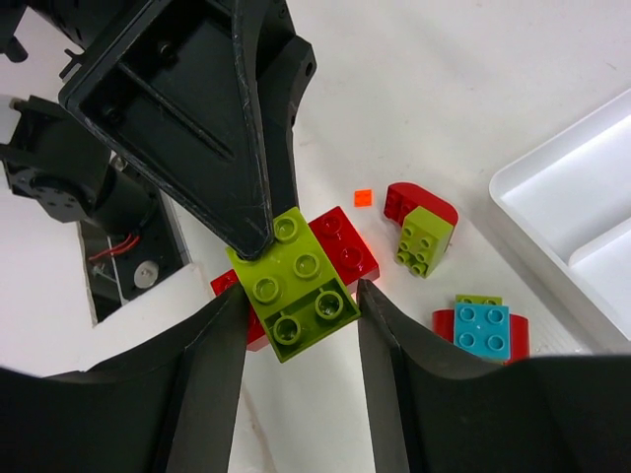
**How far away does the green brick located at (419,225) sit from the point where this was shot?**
I'd say 28.7 cm.

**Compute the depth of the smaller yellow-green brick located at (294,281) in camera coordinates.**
Approximately 13.3 cm.

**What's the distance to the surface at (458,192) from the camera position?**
The depth is 33.4 cm.

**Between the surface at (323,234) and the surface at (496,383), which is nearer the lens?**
The surface at (496,383) sits closer.

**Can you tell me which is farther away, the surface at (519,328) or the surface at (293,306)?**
The surface at (519,328) is deeper.

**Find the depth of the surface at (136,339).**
That's 37.6 cm.

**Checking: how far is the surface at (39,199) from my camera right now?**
The camera is 32.9 cm from the surface at (39,199).

